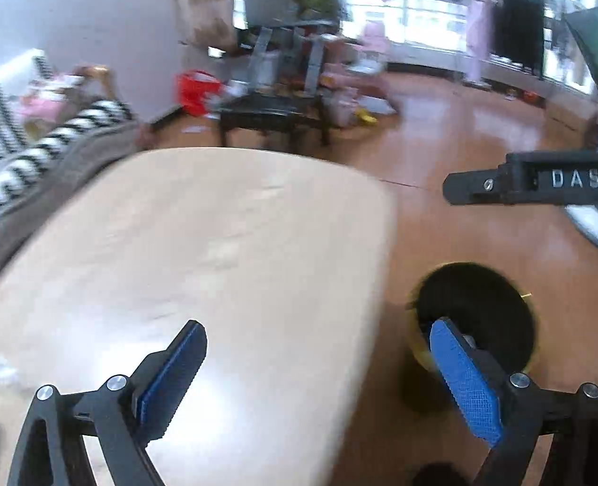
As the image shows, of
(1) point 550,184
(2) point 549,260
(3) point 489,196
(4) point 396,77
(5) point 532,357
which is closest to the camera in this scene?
(1) point 550,184

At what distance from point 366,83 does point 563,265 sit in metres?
1.401

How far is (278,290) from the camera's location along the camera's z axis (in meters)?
0.241

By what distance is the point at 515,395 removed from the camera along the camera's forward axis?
55mm

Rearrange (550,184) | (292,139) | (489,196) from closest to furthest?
(550,184)
(489,196)
(292,139)

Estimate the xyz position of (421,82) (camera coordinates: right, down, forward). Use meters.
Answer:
(1.164, -1.561, 2.325)

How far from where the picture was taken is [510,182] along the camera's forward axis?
10.8cm

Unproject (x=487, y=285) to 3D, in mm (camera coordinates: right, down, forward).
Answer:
(355, 82, 464)

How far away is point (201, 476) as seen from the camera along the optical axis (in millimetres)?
136

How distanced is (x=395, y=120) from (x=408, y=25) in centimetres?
193.5

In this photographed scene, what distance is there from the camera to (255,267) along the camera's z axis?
263mm

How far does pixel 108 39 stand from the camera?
1.171 m

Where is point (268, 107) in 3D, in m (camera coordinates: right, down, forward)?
(-0.130, -0.561, 1.113)

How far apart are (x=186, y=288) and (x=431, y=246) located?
78.4 cm

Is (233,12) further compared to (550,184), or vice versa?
(233,12)

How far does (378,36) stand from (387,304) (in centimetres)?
157.8

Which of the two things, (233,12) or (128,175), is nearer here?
(128,175)

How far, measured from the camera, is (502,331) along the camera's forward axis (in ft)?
1.497

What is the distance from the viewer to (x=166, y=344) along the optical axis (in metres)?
0.211

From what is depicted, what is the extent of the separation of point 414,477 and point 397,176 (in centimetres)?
105.9

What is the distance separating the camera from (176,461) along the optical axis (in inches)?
5.62

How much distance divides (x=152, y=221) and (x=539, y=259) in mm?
1086

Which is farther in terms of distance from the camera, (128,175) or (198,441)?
(128,175)
